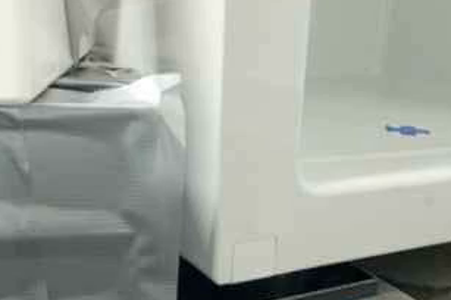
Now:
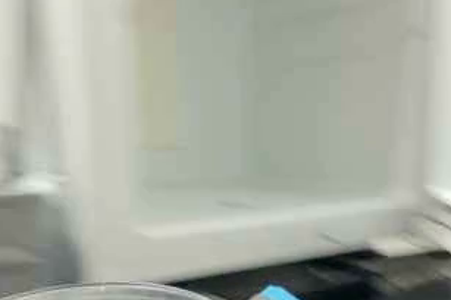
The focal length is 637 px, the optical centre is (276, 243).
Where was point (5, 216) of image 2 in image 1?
[79, 148]
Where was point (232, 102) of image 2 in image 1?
out of view
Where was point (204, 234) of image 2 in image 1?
[394, 192]
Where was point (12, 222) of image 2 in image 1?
[92, 160]
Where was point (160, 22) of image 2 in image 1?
out of view
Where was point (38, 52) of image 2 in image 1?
out of view
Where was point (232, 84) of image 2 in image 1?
out of view
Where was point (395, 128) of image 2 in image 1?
out of view
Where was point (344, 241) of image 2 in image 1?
out of view
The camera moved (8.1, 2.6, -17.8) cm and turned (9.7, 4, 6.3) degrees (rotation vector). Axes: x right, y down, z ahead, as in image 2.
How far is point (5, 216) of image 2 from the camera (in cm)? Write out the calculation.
In image 1: (79, 148)
Lens distortion: small
Corrected for the turn = (79, 148) rotated by (-9.7, -4, -6.3) degrees = (27, 280)
Disparity in y = 280 - 216 = 64 px
Pixels from centre = 280 - 243 = 37 px
Depth = (focal length * move down - pixels from centre * move ahead) / disparity = (637 * 2.6 - 37 * (-17.8)) / 64 = (1656.2 - (-658.6)) / 64 = 2314.8 / 64 = 36.2 cm
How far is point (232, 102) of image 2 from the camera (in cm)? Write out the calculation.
In image 1: out of view, so can't triangulate
Estimated depth: about 74.9 cm
